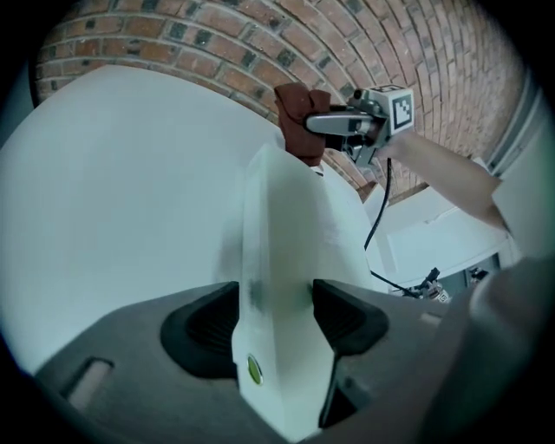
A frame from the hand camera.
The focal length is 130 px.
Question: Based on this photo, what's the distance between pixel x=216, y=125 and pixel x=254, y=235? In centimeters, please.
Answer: about 22.7 cm

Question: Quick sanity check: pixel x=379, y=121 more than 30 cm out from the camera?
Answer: no

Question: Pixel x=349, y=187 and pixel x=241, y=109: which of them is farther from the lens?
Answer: pixel x=349, y=187

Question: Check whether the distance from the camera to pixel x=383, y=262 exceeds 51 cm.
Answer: yes

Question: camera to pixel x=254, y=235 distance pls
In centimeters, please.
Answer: about 10.9 cm

